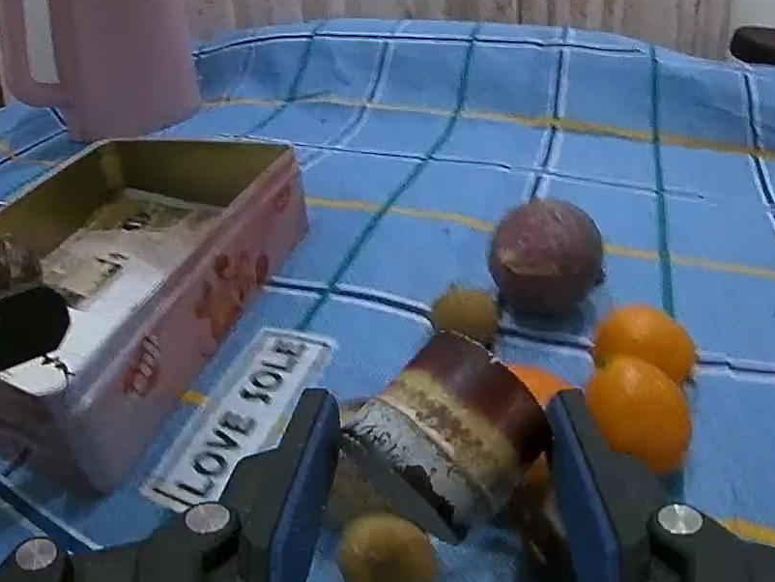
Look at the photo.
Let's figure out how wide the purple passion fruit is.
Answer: Looks like 4.8 centimeters.
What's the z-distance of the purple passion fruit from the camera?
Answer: Somewhere near 23.3 centimeters.
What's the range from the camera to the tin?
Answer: Somewhere near 22.5 centimeters.
